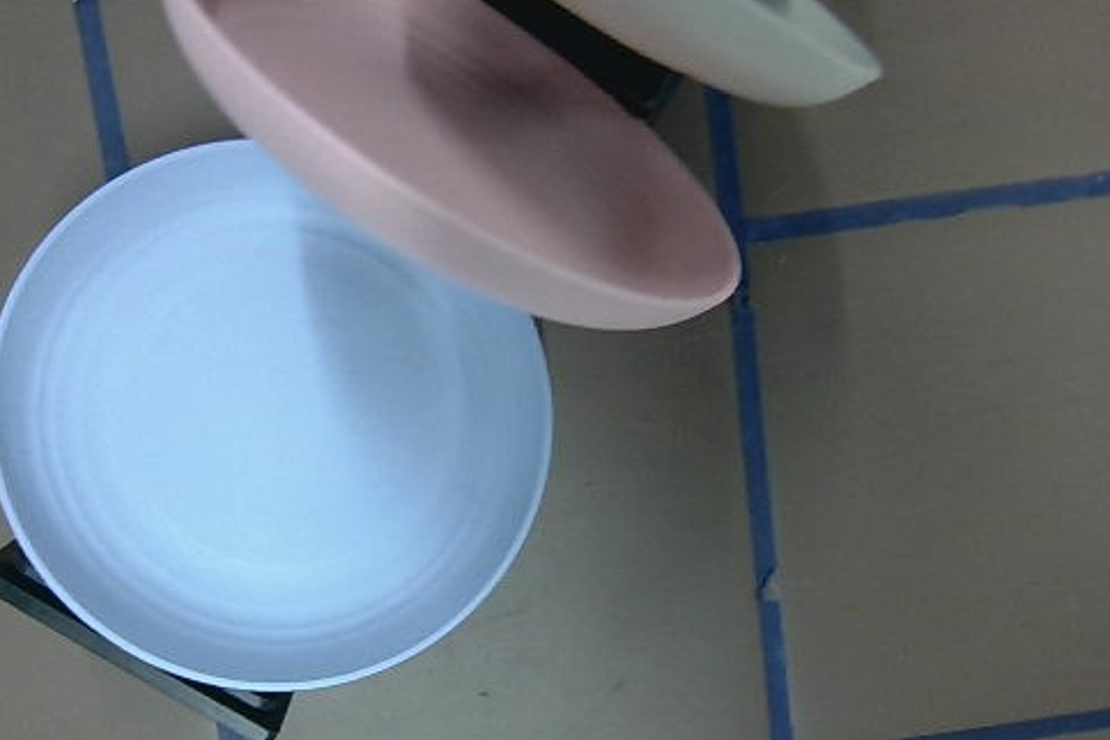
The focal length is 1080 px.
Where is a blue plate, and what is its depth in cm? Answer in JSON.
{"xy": [256, 419], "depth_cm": 43.2}
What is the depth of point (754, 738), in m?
0.497
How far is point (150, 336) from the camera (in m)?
0.421
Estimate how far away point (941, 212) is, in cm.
45.1
